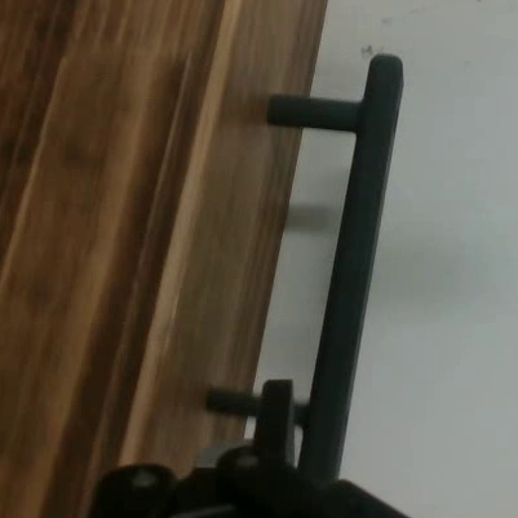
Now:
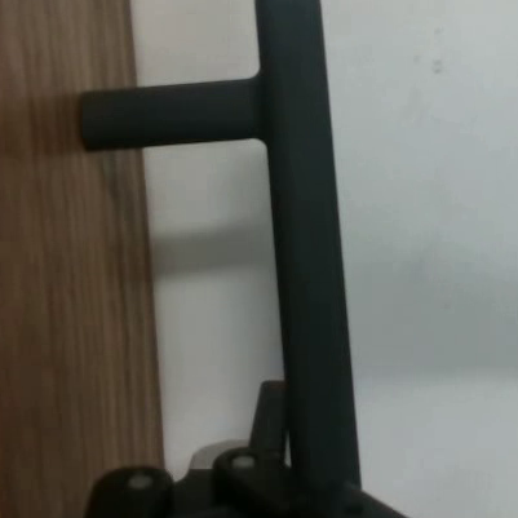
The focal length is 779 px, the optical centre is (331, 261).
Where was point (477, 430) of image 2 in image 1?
out of view
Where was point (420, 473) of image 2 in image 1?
out of view
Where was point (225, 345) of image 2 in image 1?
out of view
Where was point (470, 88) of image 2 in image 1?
out of view
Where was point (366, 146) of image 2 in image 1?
out of view
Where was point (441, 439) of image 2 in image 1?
out of view
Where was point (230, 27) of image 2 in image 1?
out of view
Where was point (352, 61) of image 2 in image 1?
out of view
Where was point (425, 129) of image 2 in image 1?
out of view
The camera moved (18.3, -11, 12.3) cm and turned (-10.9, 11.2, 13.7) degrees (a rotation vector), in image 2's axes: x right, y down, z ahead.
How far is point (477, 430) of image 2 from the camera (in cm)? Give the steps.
In image 1: out of view, so can't triangulate
Depth ≈ 23.8 cm
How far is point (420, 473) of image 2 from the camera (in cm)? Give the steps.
In image 1: out of view, so can't triangulate
Depth ≈ 23.9 cm
